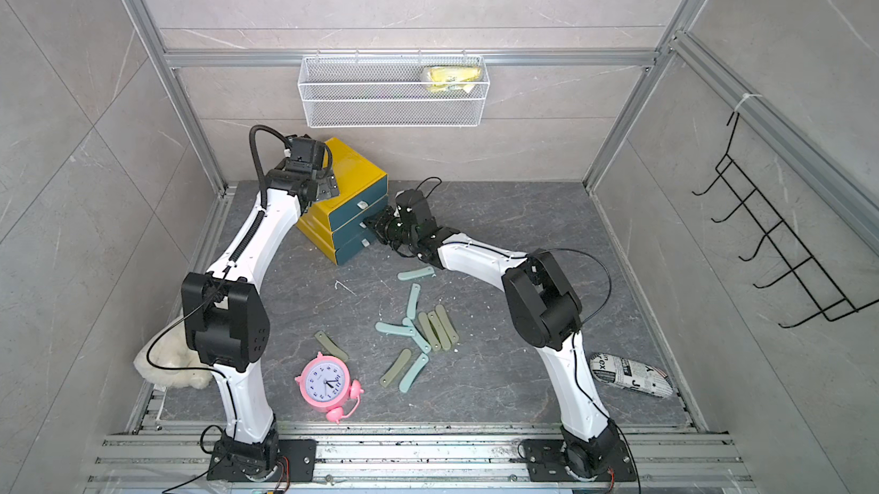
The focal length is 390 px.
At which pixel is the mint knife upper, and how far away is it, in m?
(408, 274), 1.007 m
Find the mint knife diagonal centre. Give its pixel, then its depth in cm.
(421, 344), 89.8 cm
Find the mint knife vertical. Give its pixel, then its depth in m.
(412, 304), 0.962 m
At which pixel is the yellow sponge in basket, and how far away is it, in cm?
(441, 79), 86.5 cm
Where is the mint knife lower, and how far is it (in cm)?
(406, 383), 84.4 cm
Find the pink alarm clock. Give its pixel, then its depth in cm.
(326, 382), 82.2 cm
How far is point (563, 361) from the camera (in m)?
0.599
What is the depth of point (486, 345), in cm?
90.1
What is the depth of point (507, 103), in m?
1.050
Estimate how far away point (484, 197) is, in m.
1.199
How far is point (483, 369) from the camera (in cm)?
86.7
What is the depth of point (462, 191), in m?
1.218
